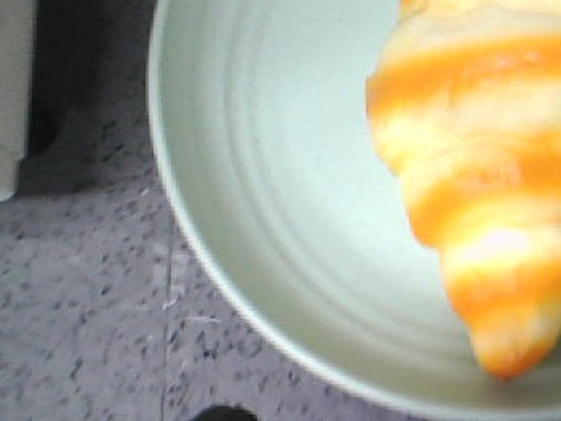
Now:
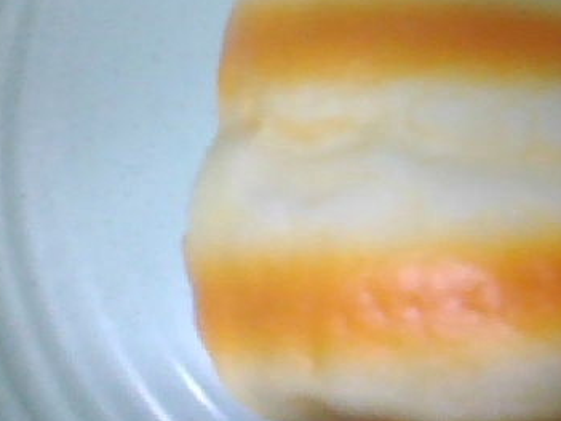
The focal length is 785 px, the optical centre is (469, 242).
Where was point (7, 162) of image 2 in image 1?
[252, 73]
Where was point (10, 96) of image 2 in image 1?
[257, 38]
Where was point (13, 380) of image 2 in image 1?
[246, 189]
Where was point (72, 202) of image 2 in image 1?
[285, 98]
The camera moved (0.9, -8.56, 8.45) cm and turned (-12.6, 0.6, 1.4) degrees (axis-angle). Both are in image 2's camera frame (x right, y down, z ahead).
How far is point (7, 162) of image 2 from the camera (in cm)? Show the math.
Same point in image 1: (252, 73)
Lens distortion: small
With the camera's turn undone = (252, 73) rotated by (12.6, -0.6, -1.4) degrees = (220, -115)
Disparity in y = -115 − 162 = -277 px
Pixels from centre = -115 − 242 = -357 px
Depth = (focal length × move down − pixels from centre × move ahead) ÷ disparity = (785 × (-8.56) − (-357) × 8.45) ÷ (-277) = (-6719.6 − (-3016.65)) ÷ (-277) = -3702.95 ÷ (-277) = 13.4 cm
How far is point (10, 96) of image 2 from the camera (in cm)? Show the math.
Same point in image 1: (257, 38)
Lens distortion: small
With the camera's turn undone = (257, 38) rotated by (12.6, -0.6, -1.4) degrees = (222, -156)
Disparity in y = -156 − 96 = -252 px
Pixels from centre = -156 − 242 = -398 px
Depth = (focal length × move down − pixels from centre × move ahead) ÷ disparity = (785 × (-8.56) − (-398) × 8.45) ÷ (-252) = (-6719.6 − (-3363.1)) ÷ (-252) = -3356.5 ÷ (-252) = 13.3 cm
